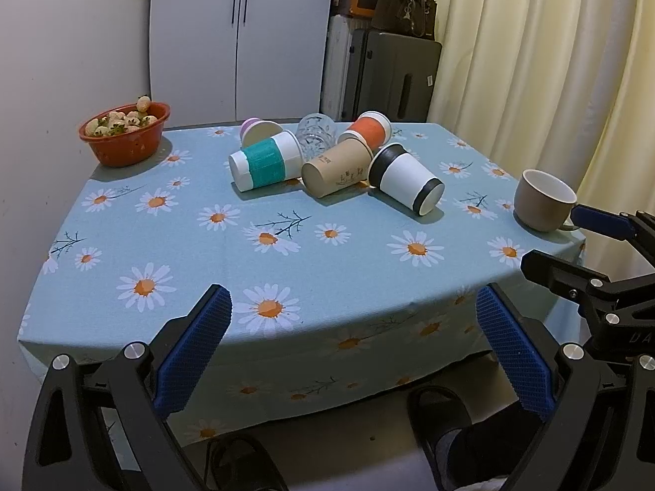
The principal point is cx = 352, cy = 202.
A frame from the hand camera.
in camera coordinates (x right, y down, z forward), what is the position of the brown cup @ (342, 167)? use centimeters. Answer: [-1.8, -4.7, 40.7]
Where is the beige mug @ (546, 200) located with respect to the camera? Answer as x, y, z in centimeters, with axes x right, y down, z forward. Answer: [27.2, -0.3, 37.8]
